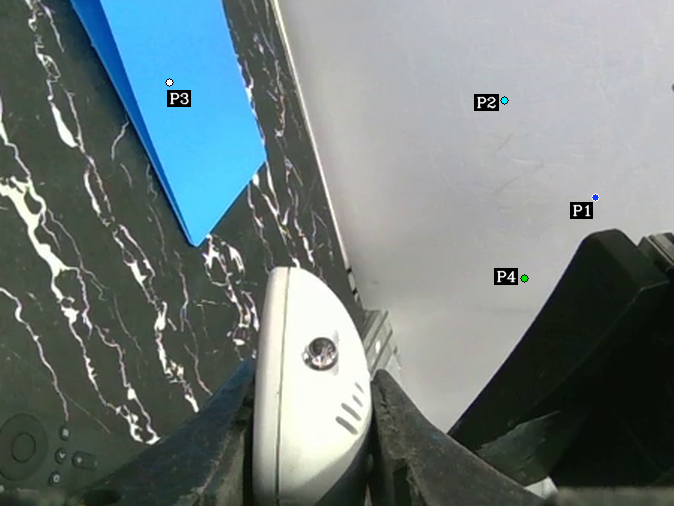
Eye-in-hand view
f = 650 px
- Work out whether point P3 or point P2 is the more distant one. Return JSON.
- {"estimate": "point P2"}
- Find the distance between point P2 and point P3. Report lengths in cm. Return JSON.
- {"estimate_cm": 38.2}
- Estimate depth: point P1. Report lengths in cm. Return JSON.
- {"estimate_cm": 71.1}
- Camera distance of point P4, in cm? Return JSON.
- {"estimate_cm": 77.7}
